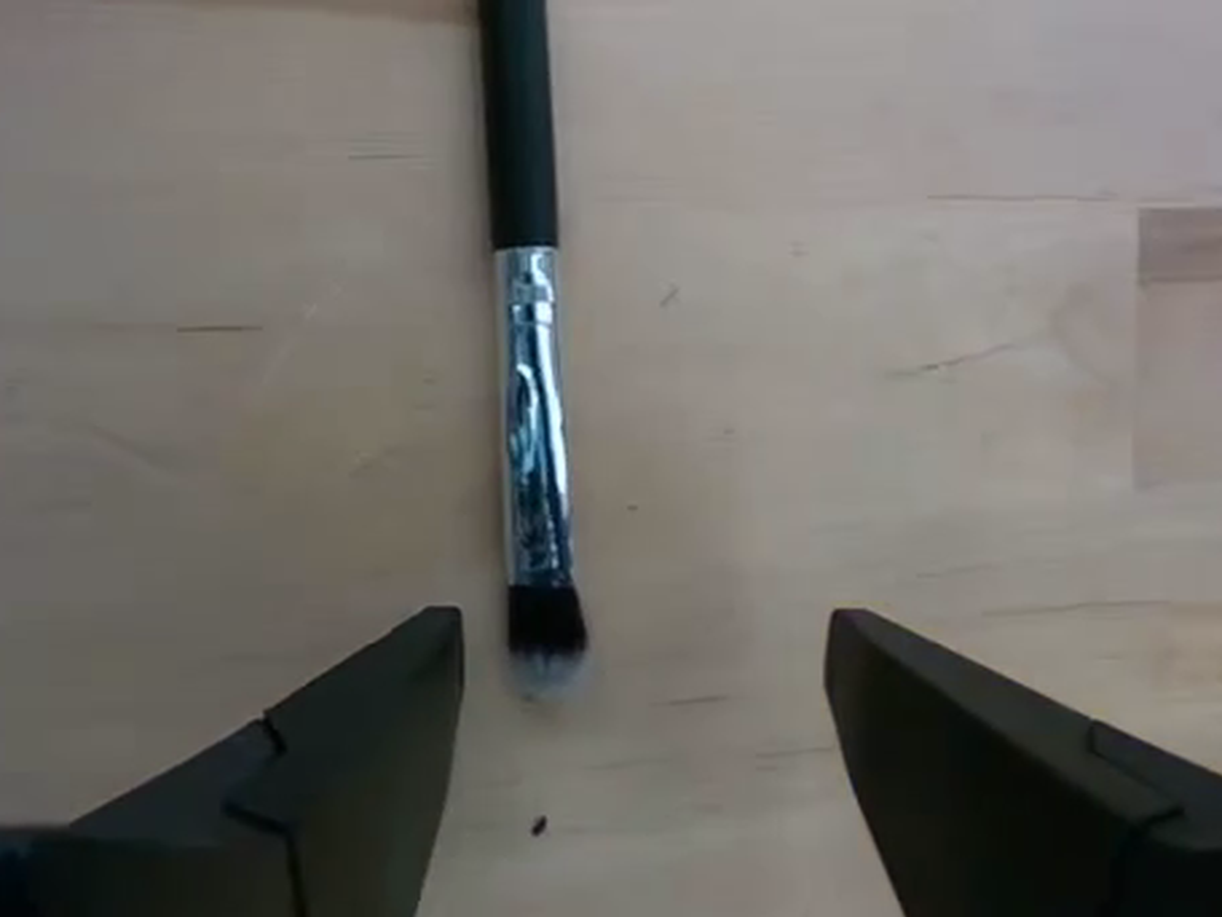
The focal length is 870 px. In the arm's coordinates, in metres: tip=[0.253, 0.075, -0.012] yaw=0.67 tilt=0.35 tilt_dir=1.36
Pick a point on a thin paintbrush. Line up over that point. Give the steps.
Thin paintbrush: pixel (548, 626)
Spot straight below the gripper: (635, 630)
Gap right in the picture ≈ -0.012 m
Gap up in the picture ≈ 0.002 m
Picture right, in the arm's axes = (cos(yaw), sin(yaw)) = (cos(0.67), sin(0.67)) = (0.784, 0.621)
Picture up, in the arm's axes = (-sin(yaw), cos(yaw)) = (-0.621, 0.784)
Move = gap right · picture right + gap up · picture up = -0.012 · (0.784, 0.621) + 0.002 · (-0.621, 0.784) = (-0.011, -0.006) m
Goal = tip + move = (0.253, 0.075) + (-0.011, -0.006) = (0.242, 0.069) m
Length of the move = √((-0.011)² + (-0.006)²) = 0.013 m
Lined up to begin with (within 0.02 m)? 0.013 < 0.02, so yes
